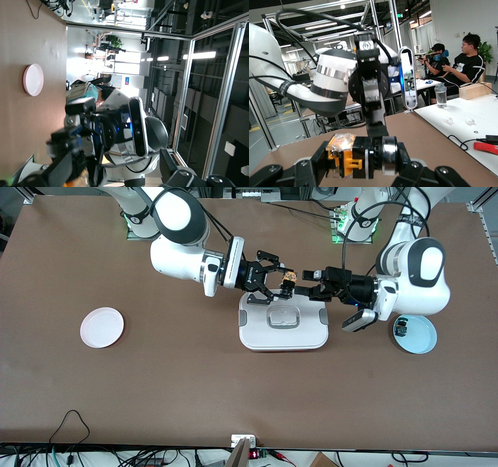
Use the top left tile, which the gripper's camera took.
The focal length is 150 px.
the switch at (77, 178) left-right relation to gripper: Left
